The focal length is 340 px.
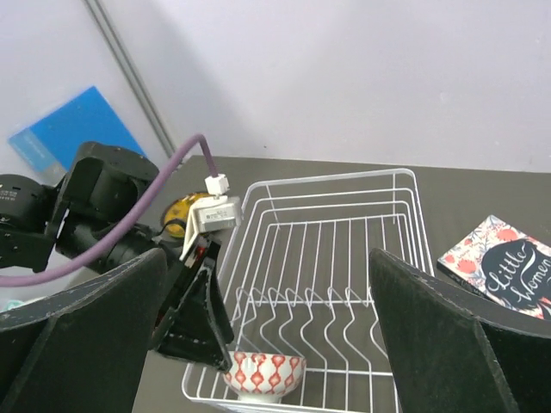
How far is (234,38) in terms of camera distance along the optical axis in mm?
741

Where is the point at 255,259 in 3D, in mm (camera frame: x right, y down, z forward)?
(-40, 101, 679)

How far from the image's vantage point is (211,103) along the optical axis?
0.900 m

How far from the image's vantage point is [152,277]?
0.432 feet

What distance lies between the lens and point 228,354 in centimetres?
34.1

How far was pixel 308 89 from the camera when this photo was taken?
753 millimetres

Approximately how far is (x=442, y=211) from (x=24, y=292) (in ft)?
3.037

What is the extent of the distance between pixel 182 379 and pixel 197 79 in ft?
2.260

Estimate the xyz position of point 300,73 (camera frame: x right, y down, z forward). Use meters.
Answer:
(0.054, -0.297, 0.736)

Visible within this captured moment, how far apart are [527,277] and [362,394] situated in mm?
295

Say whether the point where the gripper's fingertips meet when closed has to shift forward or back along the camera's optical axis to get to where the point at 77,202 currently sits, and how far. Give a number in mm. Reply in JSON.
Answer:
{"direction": "forward", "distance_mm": 139}

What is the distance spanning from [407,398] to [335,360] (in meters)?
0.420

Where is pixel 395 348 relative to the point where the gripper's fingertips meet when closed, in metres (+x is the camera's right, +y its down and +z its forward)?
(0.046, 0.029, -0.031)

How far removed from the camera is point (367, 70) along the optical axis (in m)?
0.673

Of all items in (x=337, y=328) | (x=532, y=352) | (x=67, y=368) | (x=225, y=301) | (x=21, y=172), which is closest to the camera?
(x=532, y=352)

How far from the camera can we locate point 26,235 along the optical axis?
0.900 ft

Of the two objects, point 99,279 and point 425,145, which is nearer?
point 99,279

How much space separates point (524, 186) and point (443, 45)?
1.031 ft

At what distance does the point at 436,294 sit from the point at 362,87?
2.235 ft

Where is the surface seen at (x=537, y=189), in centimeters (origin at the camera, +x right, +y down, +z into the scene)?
(49.8, -3.7, 63.3)

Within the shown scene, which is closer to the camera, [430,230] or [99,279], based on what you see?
[99,279]

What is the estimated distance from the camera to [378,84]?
2.241ft

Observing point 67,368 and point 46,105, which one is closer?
point 67,368

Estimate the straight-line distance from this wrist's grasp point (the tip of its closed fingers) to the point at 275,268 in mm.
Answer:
508

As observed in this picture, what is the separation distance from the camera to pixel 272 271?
644 millimetres

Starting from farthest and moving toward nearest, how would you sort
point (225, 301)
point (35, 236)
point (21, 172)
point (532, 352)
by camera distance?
point (21, 172), point (225, 301), point (35, 236), point (532, 352)

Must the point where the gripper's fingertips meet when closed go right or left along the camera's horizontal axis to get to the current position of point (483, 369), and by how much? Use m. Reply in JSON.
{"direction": "right", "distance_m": 0.047}
